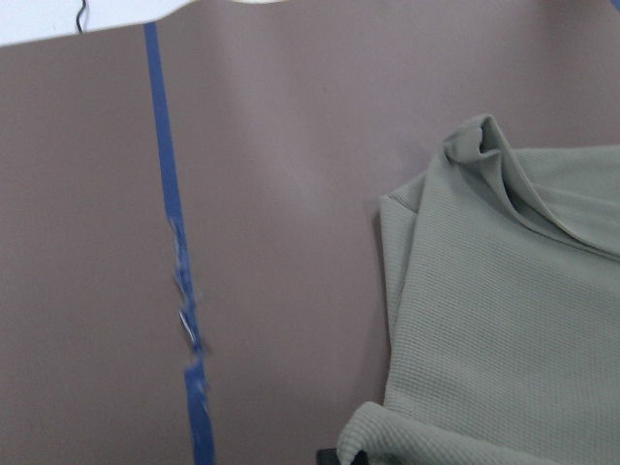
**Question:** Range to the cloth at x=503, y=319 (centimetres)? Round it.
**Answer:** around 24 centimetres

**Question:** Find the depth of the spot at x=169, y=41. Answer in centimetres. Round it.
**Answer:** around 37 centimetres

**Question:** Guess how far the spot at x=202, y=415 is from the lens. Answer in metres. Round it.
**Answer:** around 0.22 metres

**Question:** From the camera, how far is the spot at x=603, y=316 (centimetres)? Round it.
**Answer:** around 24 centimetres

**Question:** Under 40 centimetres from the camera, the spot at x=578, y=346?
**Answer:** yes

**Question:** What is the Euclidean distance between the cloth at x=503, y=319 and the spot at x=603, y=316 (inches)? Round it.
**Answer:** around 2 inches

